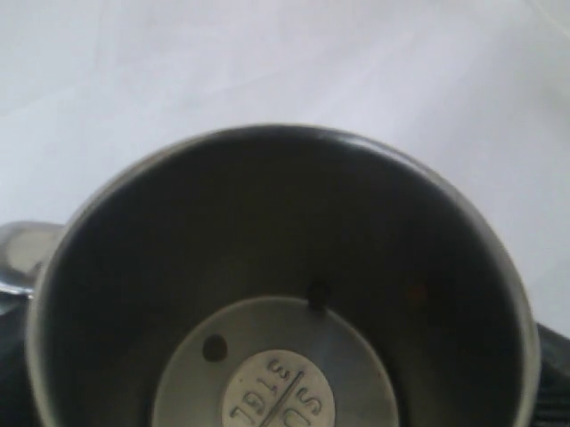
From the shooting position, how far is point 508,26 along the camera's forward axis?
0.30 meters

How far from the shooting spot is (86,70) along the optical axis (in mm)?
304

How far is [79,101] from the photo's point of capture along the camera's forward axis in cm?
30.8

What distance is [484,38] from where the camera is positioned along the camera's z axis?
298mm

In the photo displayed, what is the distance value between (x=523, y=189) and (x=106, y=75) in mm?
303

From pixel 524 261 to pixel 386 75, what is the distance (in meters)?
0.17

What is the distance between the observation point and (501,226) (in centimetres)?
31.9

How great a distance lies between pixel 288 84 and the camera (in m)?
0.30

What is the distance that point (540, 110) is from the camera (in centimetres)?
30.5

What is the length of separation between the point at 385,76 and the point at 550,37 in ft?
0.37

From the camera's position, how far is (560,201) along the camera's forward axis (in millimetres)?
315

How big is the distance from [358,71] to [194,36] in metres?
0.11

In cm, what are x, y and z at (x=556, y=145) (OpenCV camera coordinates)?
(19.0, -3.4, 30.9)

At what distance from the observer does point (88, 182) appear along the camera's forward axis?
319mm

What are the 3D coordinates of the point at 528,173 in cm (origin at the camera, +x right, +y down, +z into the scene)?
(17.3, -1.4, 31.2)

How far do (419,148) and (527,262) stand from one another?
118 millimetres

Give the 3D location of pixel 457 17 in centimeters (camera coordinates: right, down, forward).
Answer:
(11.6, -11.8, 29.5)

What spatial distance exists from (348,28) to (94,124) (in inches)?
7.40
